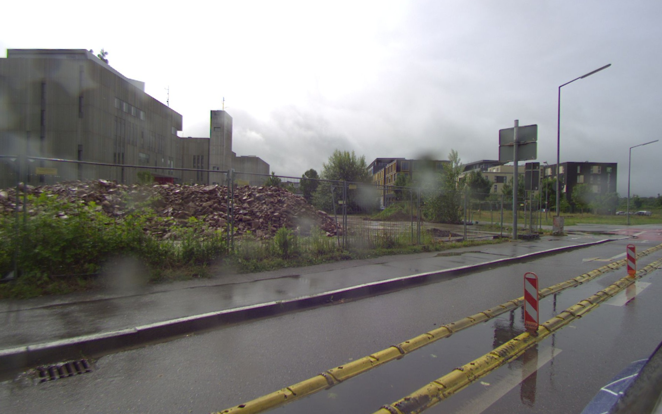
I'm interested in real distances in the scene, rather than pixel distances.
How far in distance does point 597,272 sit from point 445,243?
16.3ft

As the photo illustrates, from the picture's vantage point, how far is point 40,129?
59206 mm

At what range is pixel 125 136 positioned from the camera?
7023 cm

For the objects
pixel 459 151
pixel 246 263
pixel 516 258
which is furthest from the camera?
pixel 459 151

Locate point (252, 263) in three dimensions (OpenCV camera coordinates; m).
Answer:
(-1.65, 1.14, 7.71)

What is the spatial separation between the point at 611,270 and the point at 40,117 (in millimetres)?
75880

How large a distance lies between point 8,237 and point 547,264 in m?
12.4

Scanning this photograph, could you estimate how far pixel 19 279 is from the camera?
516 centimetres

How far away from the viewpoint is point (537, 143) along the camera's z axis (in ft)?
53.4

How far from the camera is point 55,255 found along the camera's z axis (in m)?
5.72

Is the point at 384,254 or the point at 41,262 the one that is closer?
the point at 41,262

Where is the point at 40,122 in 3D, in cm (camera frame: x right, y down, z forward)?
(-4814, -1342, 5926)

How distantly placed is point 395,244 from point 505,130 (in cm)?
932

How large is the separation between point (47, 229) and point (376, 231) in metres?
8.03

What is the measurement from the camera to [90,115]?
5967 centimetres

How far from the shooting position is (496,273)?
9.49 meters

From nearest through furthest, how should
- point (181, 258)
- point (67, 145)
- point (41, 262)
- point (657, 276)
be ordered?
point (41, 262), point (181, 258), point (657, 276), point (67, 145)

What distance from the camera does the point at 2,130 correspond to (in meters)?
59.1

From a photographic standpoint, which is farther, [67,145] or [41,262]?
[67,145]

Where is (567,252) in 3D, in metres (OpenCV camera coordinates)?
(8.48, 1.57, 13.66)

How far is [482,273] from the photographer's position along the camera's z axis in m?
9.07

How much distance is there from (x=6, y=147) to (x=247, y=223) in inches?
2669

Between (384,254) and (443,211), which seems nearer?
(384,254)
